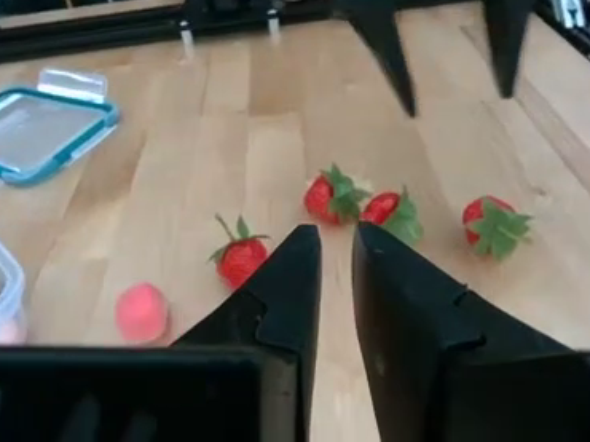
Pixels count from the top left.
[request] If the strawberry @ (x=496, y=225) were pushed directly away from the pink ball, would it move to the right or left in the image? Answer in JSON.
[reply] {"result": "right"}
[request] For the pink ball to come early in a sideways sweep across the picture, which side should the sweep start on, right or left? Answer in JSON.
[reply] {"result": "left"}
